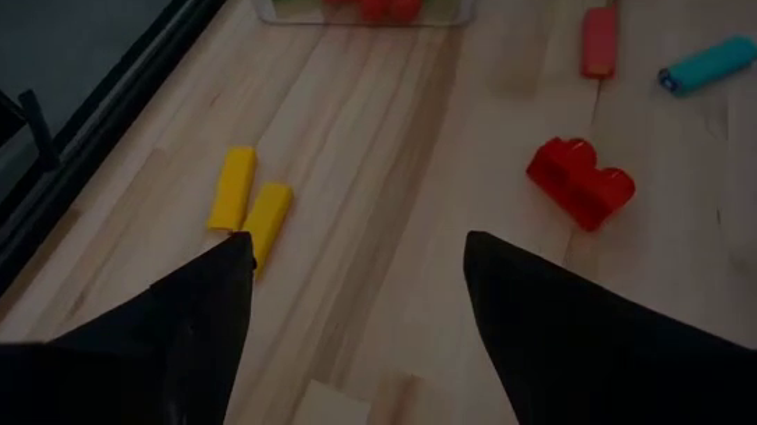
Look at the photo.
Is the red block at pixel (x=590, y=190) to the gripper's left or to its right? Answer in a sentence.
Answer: Compared with the jaws, the red block at pixel (x=590, y=190) is off to the right.
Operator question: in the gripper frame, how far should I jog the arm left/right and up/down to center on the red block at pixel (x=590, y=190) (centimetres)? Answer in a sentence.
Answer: The in-plane displacement from the gripper axis to the red block at pixel (x=590, y=190) amounts to 16.5 centimetres to the right and 5.4 centimetres down.
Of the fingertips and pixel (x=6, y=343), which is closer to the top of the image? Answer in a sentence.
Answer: The fingertips are nearer the top of the image than pixel (x=6, y=343).
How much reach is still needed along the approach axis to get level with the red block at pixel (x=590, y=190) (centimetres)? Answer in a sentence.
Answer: The remaining forward travel before the fingers are even with the red block at pixel (x=590, y=190) is 18.1 centimetres.
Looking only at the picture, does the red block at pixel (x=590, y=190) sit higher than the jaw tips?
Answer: Yes.
